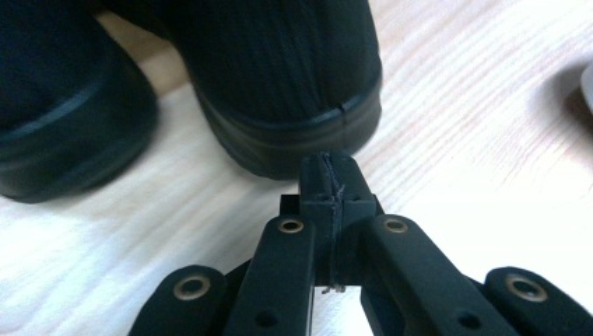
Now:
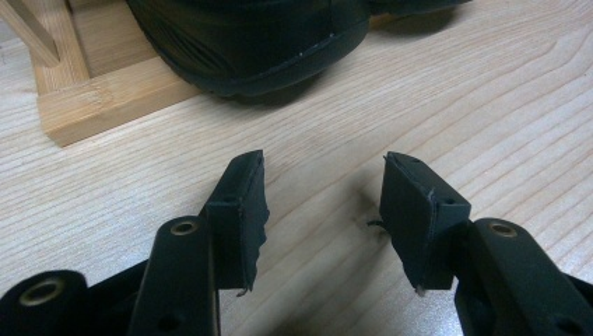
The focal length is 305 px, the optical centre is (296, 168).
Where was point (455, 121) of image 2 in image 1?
hidden
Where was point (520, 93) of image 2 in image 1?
hidden
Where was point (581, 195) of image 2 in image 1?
hidden
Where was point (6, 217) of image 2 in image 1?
out of view
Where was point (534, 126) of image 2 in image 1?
hidden
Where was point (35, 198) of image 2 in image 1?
out of view
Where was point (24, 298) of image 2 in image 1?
on the gripper
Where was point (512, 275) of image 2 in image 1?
on the gripper
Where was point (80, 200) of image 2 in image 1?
out of view
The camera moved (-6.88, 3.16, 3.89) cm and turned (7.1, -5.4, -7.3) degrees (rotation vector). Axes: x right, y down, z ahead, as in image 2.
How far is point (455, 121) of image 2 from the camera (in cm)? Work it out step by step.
In image 1: hidden, so can't triangulate
Depth by eye ≈ 13.1 cm
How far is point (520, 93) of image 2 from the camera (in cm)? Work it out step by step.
In image 1: hidden, so can't triangulate
Depth by eye ≈ 14.0 cm
